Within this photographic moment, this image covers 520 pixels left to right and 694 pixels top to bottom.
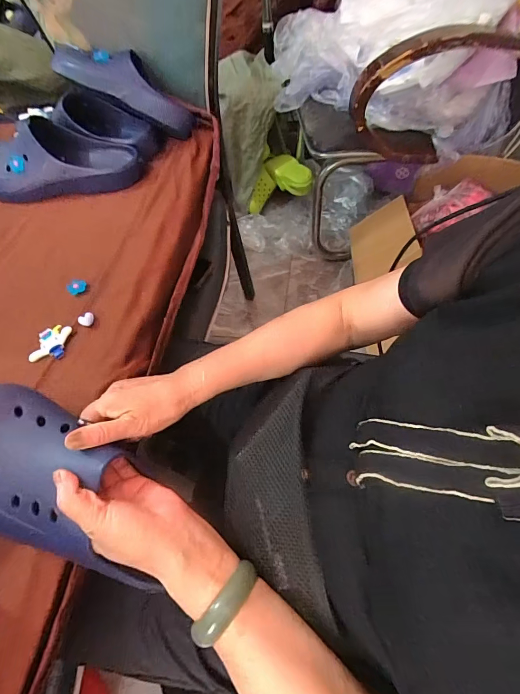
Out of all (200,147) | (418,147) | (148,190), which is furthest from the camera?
(418,147)

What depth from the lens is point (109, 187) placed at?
61.1cm

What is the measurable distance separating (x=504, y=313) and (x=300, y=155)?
1.457m

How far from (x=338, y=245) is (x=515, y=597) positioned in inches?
49.84

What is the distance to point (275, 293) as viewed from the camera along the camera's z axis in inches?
48.56

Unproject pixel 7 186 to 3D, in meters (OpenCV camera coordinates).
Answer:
(-0.433, -0.276, 0.603)

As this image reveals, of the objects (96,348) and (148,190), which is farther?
(148,190)

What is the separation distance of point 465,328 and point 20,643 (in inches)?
17.23

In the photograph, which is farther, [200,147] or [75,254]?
[200,147]

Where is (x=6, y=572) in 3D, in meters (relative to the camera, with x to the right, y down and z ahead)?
(-0.234, 0.207, 0.332)

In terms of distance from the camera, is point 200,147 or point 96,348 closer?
point 96,348

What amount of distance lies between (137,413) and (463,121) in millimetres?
996

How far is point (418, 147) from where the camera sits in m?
0.895

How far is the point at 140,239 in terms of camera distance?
54.0 centimetres

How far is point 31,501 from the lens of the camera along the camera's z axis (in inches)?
11.90

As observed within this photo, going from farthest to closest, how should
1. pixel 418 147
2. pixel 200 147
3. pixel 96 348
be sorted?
pixel 418 147
pixel 200 147
pixel 96 348

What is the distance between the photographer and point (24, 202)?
24.41 inches

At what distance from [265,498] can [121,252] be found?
40.8 cm

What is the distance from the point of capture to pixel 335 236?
132.7 centimetres

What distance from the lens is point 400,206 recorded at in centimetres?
96.2

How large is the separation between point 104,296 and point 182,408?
0.234 metres

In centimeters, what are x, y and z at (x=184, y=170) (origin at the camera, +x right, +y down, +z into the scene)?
(-13.4, -31.5, 62.6)

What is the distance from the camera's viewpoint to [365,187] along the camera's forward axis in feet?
4.695
